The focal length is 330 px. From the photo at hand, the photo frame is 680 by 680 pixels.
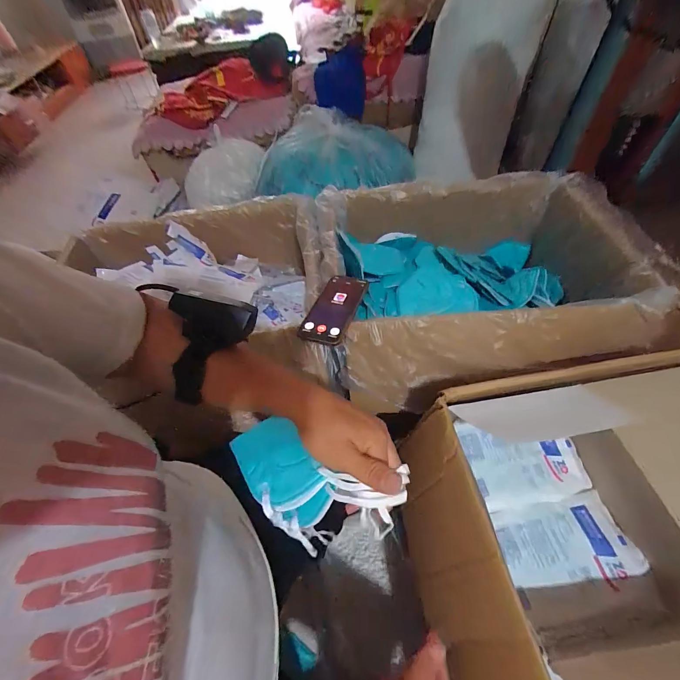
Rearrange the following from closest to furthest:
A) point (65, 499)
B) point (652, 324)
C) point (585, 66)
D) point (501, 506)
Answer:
point (65, 499)
point (501, 506)
point (652, 324)
point (585, 66)

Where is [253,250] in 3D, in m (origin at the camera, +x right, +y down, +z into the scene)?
(-0.229, -0.236, 0.876)

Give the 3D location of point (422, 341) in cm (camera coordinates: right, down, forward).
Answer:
(14.0, 0.3, 56.1)

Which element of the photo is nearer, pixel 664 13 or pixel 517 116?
pixel 664 13

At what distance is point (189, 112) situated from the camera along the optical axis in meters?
1.646

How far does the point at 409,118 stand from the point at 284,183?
37.37 inches

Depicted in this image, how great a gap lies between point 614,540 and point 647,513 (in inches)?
2.18

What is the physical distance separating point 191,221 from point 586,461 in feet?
3.013

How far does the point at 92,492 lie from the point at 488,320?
0.541m

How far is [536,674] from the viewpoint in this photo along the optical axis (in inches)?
11.92

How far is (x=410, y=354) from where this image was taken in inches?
22.38

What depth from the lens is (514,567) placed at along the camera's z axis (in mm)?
424

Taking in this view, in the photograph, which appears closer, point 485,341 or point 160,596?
point 160,596

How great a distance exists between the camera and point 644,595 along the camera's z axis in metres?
0.395

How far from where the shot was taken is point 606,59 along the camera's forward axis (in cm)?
107.5

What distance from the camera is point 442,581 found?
393mm

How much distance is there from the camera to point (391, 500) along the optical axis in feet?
0.915

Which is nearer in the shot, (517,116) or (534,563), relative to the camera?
(534,563)

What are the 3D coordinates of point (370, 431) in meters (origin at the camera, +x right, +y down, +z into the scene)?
(0.026, 0.076, 0.275)

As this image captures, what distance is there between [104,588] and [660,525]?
0.585m

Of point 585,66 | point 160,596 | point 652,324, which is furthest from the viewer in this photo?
point 585,66

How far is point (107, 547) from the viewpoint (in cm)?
18.1

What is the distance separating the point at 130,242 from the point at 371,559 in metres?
0.938
